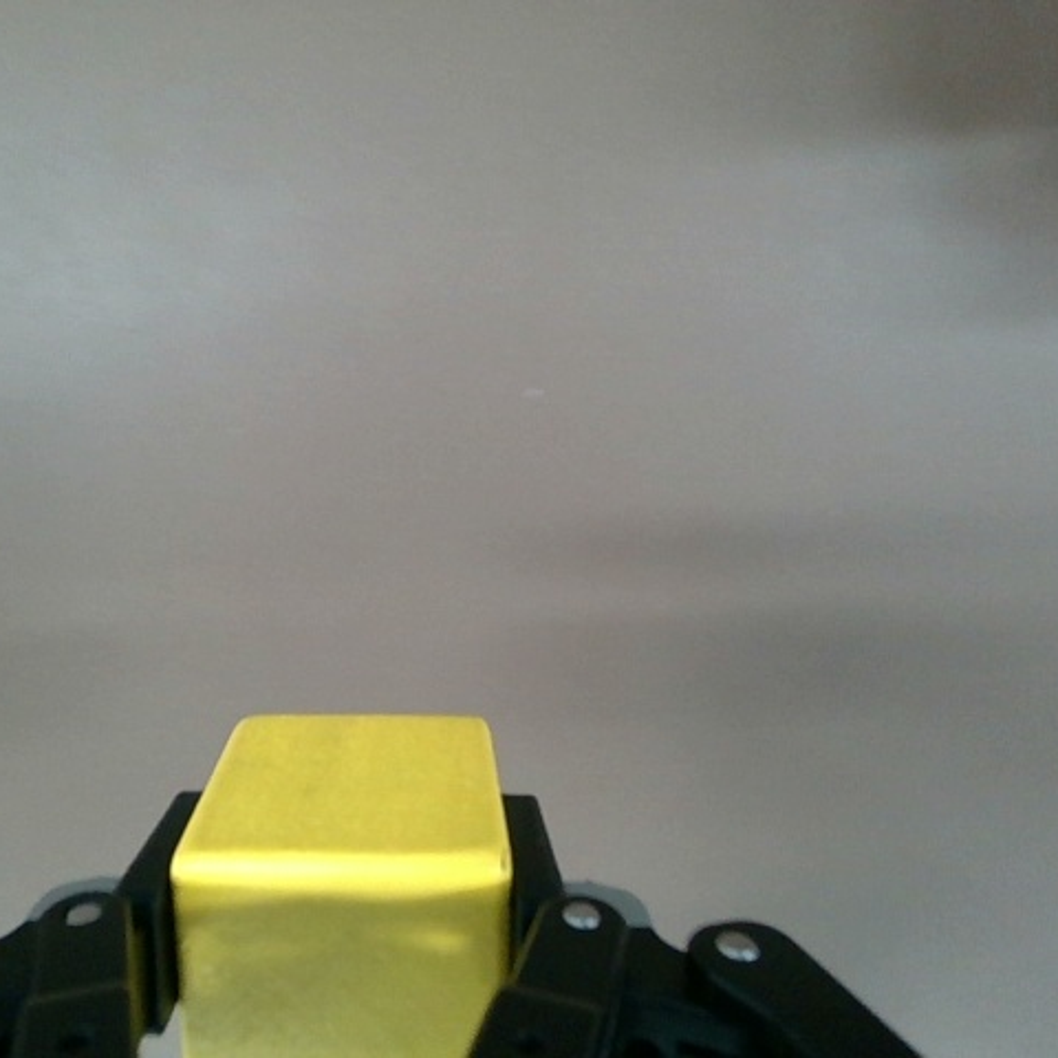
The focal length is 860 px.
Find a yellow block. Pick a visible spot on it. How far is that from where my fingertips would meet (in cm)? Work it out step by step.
Where the fingertips would meet: pixel (361, 843), depth ≈ 16.4 cm
Yellow block: pixel (347, 871), depth ≈ 13.2 cm
Ahead = object depth - fingertip depth = 13.2 - 16.4 = -3.2 cm
Right of the fingertips ≈ 0.0 cm
Down from the fingertips ≈ -0.7 cm
Distance = √(ahead² + right² + down²) = √((-3.2)² + 0.0² + (-0.7)²) = 3.3 cm
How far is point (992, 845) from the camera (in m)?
0.539
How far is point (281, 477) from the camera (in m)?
0.502
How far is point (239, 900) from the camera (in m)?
0.130
